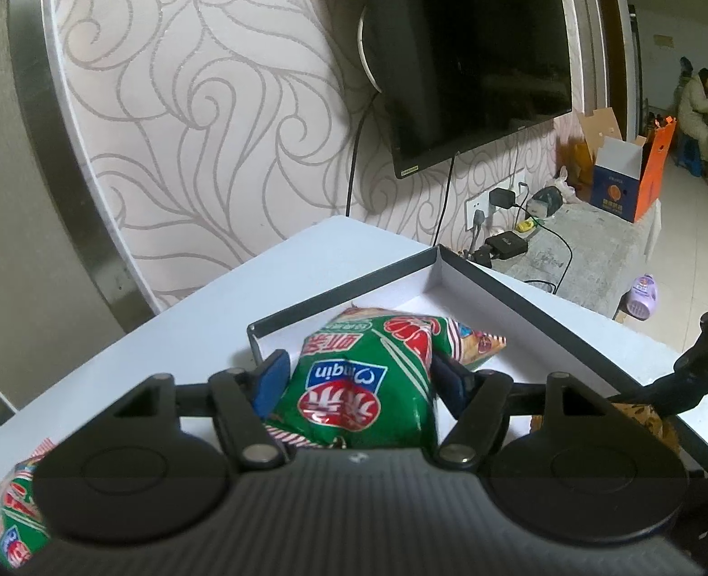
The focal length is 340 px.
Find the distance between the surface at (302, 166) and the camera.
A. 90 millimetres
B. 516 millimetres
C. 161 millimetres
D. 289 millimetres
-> B. 516 millimetres
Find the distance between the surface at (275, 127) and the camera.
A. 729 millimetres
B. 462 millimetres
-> B. 462 millimetres
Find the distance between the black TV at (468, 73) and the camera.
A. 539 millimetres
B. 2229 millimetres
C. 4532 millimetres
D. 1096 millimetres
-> A. 539 millimetres
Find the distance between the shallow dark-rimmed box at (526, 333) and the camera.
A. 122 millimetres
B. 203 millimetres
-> B. 203 millimetres
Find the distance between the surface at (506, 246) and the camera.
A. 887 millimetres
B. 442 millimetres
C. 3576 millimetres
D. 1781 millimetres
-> A. 887 millimetres
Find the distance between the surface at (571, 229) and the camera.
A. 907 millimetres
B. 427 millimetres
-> A. 907 millimetres
